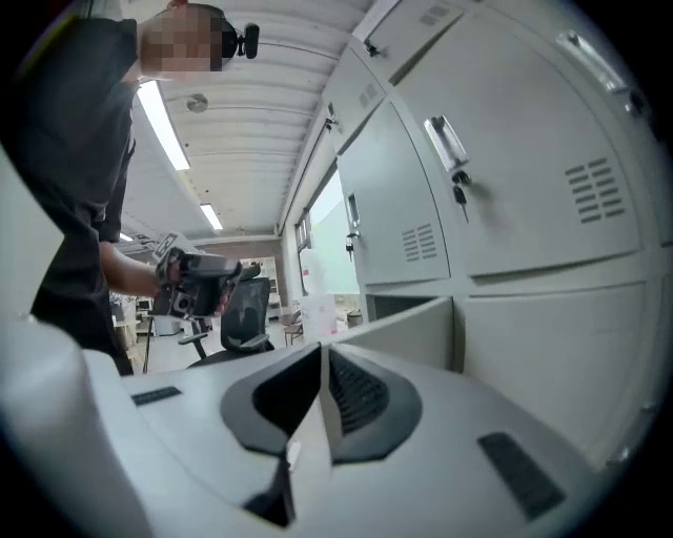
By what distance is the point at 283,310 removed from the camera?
15.190 feet

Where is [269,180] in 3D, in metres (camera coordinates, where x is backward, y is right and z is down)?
(-2.627, -1.124, -1.617)

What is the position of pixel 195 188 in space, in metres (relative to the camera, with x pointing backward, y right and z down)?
(-2.195, -2.468, -1.438)

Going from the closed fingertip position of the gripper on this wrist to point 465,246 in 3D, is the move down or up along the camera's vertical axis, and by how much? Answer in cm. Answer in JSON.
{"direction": "up", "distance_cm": 8.5}

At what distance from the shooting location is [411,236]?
11.60 inches

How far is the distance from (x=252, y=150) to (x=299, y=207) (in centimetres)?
163.0

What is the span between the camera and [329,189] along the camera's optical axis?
7.908 feet

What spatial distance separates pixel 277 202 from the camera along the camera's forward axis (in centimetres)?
345.4

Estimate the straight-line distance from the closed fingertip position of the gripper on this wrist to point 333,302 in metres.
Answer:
1.576

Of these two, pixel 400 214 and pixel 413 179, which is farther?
pixel 400 214

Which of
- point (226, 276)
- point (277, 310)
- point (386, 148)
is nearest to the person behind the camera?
point (226, 276)

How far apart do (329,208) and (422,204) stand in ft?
7.776

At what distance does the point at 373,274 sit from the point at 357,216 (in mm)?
171

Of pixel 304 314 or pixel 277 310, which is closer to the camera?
pixel 304 314

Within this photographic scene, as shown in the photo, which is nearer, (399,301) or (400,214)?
(400,214)

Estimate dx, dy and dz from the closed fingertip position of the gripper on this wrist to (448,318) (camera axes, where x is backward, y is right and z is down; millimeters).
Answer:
(-115, 203, 33)

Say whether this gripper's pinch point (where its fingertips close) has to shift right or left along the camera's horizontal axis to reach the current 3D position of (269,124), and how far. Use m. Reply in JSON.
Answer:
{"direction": "left", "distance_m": 0.741}

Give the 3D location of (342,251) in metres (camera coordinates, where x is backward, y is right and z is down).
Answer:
(-2.206, 0.166, -0.219)

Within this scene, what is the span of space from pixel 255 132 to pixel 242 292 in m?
1.978

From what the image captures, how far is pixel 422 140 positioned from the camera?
0.743 feet

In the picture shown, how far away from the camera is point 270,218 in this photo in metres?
4.162

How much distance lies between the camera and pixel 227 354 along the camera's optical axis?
3.407 feet

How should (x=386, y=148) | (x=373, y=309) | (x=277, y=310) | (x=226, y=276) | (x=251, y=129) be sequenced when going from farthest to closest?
1. (x=277, y=310)
2. (x=251, y=129)
3. (x=373, y=309)
4. (x=386, y=148)
5. (x=226, y=276)

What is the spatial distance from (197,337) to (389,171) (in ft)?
4.820

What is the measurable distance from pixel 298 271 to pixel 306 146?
298.8 cm

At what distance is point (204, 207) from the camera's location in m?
2.345

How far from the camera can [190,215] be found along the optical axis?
2.899 m
